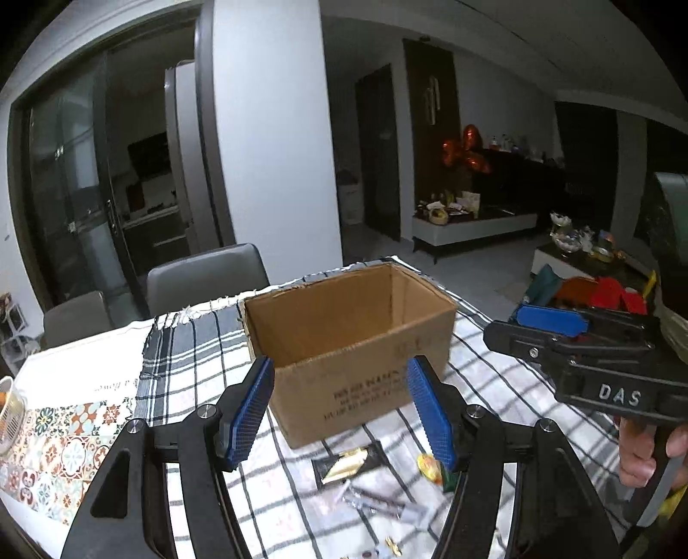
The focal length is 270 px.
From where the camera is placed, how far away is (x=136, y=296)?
130.2cm

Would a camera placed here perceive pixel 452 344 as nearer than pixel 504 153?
Yes

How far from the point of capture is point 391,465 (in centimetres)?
26.5

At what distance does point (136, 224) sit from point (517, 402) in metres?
3.71

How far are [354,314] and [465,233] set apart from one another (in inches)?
94.25

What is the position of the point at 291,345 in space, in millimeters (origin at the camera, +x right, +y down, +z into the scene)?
(-75, 81, 392)

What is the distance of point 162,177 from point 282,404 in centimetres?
371.3

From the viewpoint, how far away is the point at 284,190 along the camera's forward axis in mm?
1311

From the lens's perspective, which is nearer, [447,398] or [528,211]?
[447,398]

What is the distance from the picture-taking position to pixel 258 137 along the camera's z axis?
1128 mm

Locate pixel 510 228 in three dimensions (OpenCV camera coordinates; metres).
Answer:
(2.029, -0.770, 2.632)

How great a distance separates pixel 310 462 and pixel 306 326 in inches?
7.63

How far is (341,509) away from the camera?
0.22 meters

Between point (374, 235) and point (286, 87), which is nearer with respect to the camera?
point (286, 87)

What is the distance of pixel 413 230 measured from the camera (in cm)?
260.2

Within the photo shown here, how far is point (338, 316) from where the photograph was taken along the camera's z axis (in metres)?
0.40

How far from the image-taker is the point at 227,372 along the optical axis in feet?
1.39

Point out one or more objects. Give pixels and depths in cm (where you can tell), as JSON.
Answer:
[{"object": "gold leaf", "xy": [348, 462], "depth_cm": 26.4}, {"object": "clear-wrapped stick", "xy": [379, 505]}]
